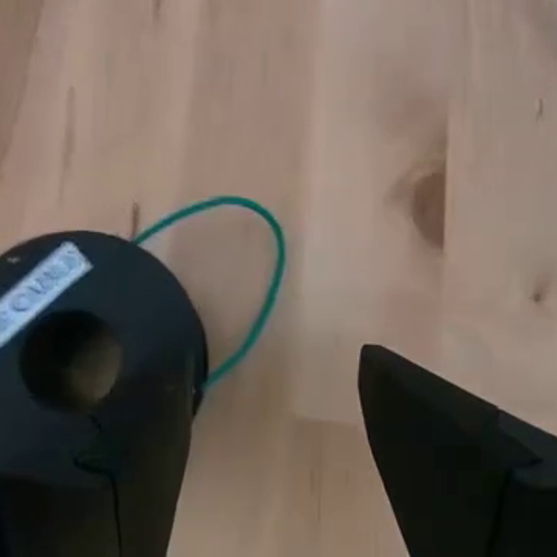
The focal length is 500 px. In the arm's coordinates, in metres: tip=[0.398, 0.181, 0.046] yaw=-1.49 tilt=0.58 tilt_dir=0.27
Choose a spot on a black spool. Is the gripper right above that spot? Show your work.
Black spool: pixel (87, 454)
Going straight down, the gripper lands at: (289, 377)
Offset right in the image ≈ -0.022 m
Offset up in the image ≈ -0.012 m
Image right, in the arm's axes = (cos(yaw), sin(yaw)) = (cos(-1.49), sin(-1.49)) = (0.081, -0.997)
Image up, in the arm's axes = (-sin(yaw), cos(yaw)) = (0.997, 0.081)
Move = offset right × image right + offset up × image up = -0.022 × (0.081, -0.997) + (-0.012) × (0.997, 0.081) = (-0.014, 0.021) m
New position = tip + move = (0.398, 0.181) + (-0.014, 0.021) = (0.384, 0.202) m
Distance to move = √((-0.014)² + 0.021²) = 0.025 m
Lined up (within 0.02 m)? 0.025 ≥ 0.02, so no
